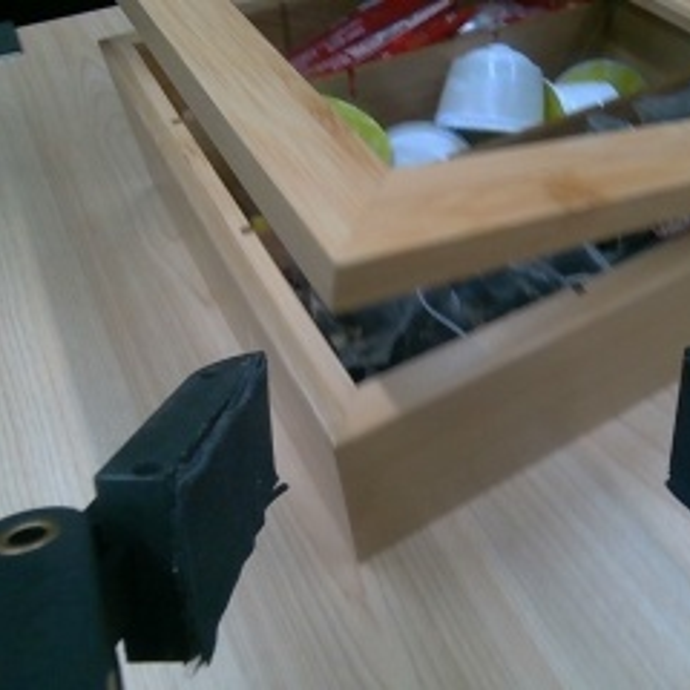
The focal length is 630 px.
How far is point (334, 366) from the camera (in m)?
0.154
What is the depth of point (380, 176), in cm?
14.6
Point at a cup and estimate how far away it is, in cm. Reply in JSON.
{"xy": [493, 102], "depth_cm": 24.4}
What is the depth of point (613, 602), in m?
0.191
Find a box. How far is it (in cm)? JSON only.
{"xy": [415, 435], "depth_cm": 15.9}
